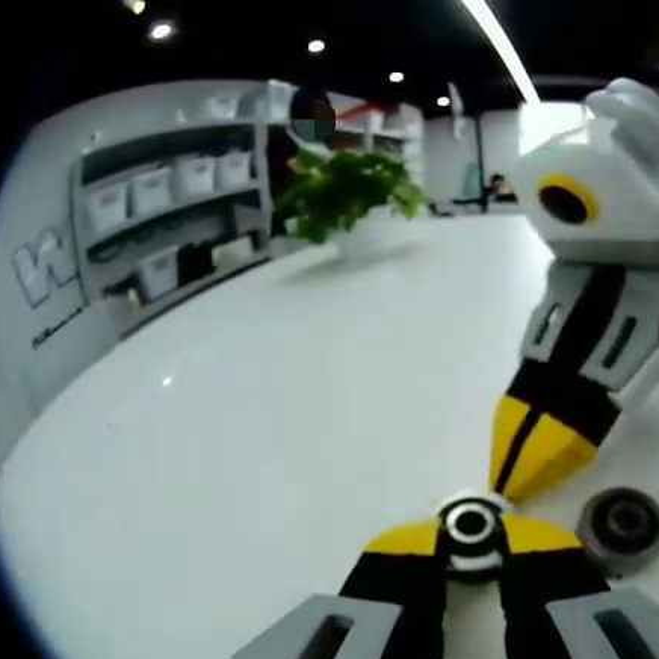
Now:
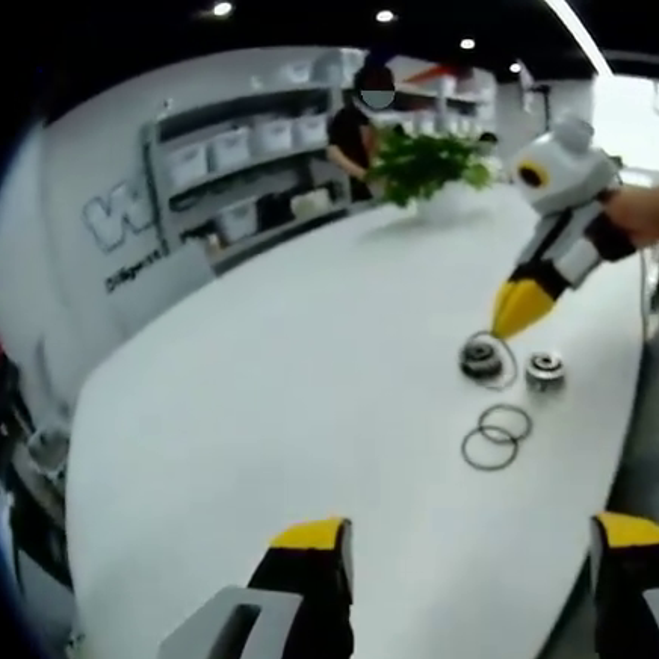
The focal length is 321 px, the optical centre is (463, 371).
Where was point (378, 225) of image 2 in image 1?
[296, 270]
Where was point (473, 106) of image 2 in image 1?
[400, 143]
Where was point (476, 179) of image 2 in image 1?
[408, 202]
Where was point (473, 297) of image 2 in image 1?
[423, 366]
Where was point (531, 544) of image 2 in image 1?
out of view
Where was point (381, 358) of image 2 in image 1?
[266, 521]
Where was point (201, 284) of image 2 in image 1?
[107, 351]
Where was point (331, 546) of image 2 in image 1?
on the gripper
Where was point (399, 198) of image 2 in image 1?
[315, 232]
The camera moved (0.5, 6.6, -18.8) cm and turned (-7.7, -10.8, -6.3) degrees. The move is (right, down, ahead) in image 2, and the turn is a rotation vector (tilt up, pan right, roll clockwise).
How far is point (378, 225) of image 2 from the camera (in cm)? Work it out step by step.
Match in image 1: (296, 270)
Lens distortion: too large to triangulate
Estimated depth ~ 96.2 cm
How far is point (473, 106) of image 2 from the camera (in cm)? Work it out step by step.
Match in image 1: (400, 143)
Lens distortion: too large to triangulate
Estimated depth ~ 317.4 cm
